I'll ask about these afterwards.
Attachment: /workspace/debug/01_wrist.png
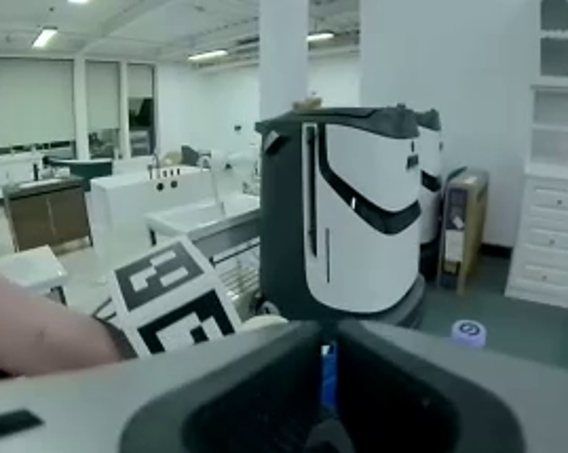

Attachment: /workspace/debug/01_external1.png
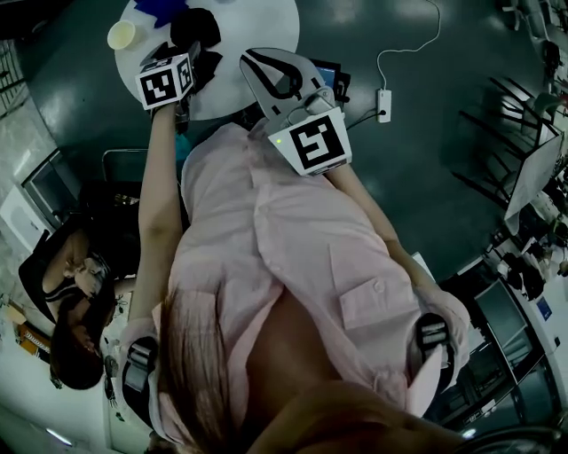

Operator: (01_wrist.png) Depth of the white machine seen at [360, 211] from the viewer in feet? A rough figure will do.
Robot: Around 4 ft.
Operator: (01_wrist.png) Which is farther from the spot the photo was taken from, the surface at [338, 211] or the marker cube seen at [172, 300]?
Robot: The surface at [338, 211].
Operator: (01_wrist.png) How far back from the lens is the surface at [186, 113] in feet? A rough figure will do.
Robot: Around 20 ft.
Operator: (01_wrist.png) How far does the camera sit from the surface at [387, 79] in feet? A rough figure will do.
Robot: Around 7 ft.
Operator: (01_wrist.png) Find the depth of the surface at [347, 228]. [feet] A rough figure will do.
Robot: Around 4 ft.
